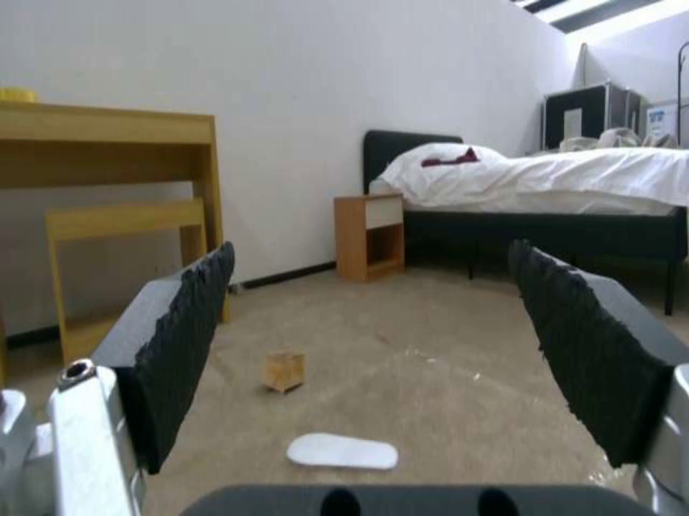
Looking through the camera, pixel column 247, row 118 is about 92.4 in away.
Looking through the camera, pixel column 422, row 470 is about 31.6 in away.
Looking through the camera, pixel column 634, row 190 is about 61.6 in away.
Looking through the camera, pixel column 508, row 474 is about 30.7 in away.
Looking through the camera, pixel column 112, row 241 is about 74.4 in away.
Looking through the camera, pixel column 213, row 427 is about 39.4 in away.
